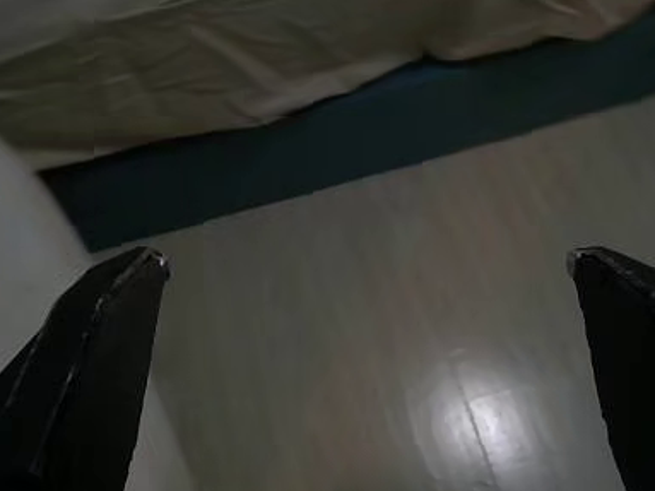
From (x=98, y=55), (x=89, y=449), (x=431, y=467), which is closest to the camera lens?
(x=89, y=449)

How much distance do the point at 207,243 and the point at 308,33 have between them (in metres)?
0.373

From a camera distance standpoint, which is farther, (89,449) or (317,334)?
(317,334)

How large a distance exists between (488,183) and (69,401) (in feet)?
2.659

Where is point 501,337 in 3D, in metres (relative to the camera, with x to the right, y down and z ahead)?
(0.193, 0.102, 0.789)

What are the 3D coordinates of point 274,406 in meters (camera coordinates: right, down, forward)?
(-0.059, 0.176, 0.780)

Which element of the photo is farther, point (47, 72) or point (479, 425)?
point (479, 425)

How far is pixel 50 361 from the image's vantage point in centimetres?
7.6

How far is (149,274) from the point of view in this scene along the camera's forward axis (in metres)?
0.103

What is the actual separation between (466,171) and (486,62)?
0.708 ft

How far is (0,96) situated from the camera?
503 millimetres

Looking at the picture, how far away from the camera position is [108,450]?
85 mm

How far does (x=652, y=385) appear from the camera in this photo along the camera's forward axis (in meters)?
0.087

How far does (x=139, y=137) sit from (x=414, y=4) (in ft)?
0.838

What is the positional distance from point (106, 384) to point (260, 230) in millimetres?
764

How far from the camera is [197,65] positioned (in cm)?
52.5

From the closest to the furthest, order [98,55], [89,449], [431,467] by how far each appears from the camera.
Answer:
[89,449] < [98,55] < [431,467]

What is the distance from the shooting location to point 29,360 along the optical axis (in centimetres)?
7.7

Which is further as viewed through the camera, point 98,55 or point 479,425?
point 479,425

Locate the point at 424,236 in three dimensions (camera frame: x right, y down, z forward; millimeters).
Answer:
(114, -10, 833)

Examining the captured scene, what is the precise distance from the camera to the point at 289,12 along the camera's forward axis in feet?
1.655

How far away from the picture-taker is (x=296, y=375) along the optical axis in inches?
31.09

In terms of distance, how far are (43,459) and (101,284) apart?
2.8 centimetres
